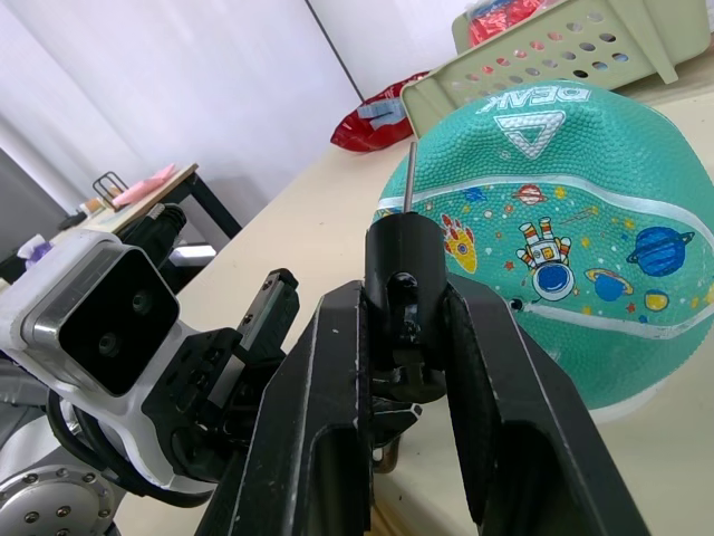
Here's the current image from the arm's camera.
which farther the point at (417, 519) vs the ball at (536, 236)	The point at (417, 519).
range to the point at (105, 391)	0.138 meters.
measured depth of the point at (547, 35)	0.432 meters.
